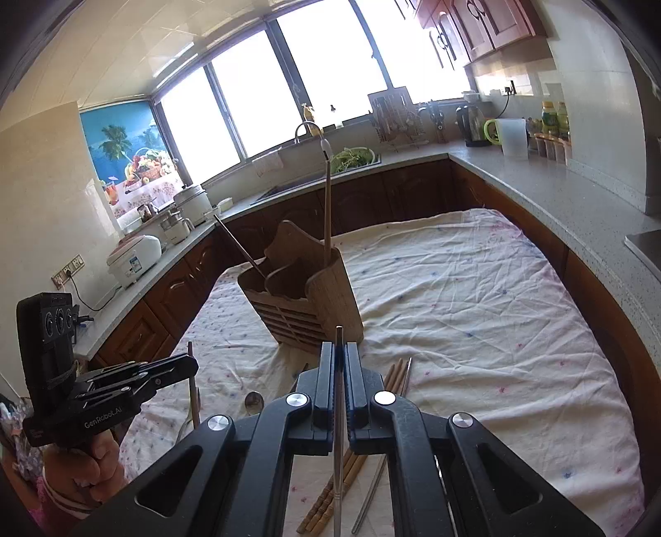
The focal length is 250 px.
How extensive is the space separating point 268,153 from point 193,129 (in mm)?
923

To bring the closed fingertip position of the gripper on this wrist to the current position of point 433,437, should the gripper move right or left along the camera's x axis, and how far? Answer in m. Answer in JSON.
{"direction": "right", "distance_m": 0.027}

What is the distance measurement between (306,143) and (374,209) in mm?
790

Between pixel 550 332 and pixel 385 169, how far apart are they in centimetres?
110.8

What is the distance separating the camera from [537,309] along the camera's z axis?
0.272 m

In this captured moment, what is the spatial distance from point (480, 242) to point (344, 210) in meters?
0.953

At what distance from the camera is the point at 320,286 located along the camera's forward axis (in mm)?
281

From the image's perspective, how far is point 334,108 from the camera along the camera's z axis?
1.474 metres

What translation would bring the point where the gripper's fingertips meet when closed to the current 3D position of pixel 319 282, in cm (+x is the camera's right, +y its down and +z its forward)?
(-1.9, -3.7, 15.0)

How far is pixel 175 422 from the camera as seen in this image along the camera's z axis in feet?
1.043

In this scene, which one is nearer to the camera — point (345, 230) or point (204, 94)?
point (345, 230)

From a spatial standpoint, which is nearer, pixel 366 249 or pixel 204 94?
pixel 366 249

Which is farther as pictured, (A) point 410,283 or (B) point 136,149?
(B) point 136,149

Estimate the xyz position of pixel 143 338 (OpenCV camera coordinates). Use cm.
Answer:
(-86.4, 24.7, 88.5)

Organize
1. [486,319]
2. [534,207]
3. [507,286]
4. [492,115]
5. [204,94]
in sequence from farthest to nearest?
1. [204,94]
2. [492,115]
3. [534,207]
4. [507,286]
5. [486,319]

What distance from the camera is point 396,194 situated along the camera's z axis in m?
1.218

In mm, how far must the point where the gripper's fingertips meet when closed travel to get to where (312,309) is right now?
158

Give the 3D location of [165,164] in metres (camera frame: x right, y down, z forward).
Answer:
(-1.582, -1.111, 1.786)

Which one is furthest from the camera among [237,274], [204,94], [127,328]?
[204,94]

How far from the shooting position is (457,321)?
12.72 inches

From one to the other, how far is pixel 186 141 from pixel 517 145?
253.2 centimetres

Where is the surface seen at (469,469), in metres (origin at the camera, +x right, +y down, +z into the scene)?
(0.032, 0.044, 0.042)

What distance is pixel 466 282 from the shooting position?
1.240ft

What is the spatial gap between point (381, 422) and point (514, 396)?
0.237m

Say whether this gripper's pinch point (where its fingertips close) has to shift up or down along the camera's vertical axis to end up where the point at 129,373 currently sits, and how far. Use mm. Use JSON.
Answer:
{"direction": "down", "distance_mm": 46}

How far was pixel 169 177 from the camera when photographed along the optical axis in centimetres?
184.1

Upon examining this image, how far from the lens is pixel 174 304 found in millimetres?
1100
